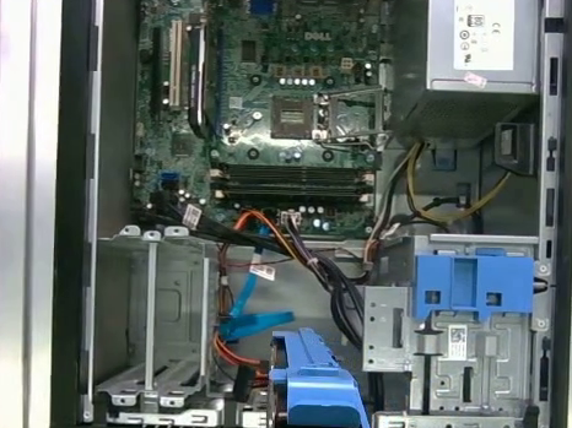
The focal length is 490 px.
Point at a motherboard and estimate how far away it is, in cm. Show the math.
Pixel: (262, 112)
Edges: (136, 105), (384, 117)
Size in pixels = sqrt((384 - 136)^2 + (117 - 105)^2) = 248 px
True size: about 24.7 cm
Distance = focal length * true size / size in pixels = 490 * 24.7 / 248 = 48.8 cm
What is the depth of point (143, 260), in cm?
50.4
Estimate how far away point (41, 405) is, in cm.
51.1
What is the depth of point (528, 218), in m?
0.362
